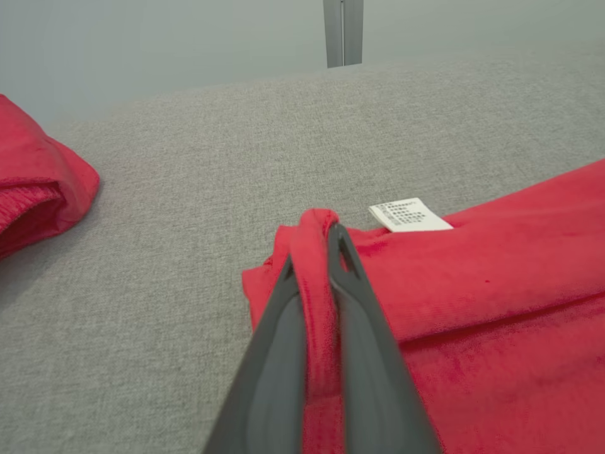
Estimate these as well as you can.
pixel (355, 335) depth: 0.069 meters.
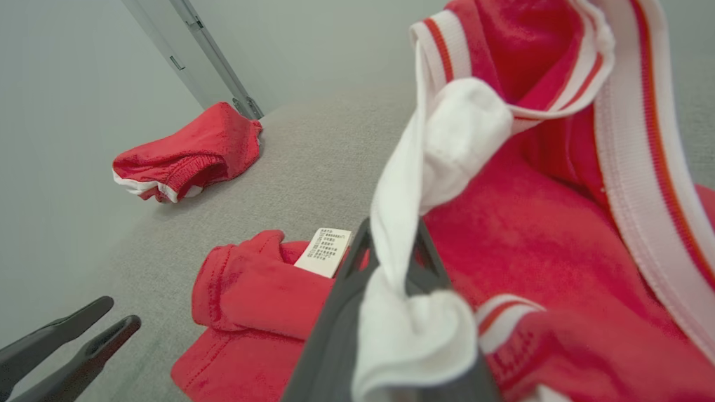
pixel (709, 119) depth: 0.202 meters.
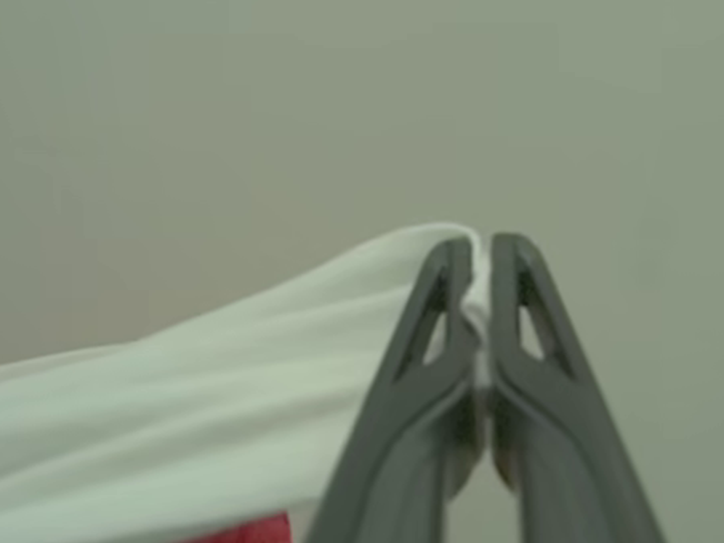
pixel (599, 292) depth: 0.449 meters.
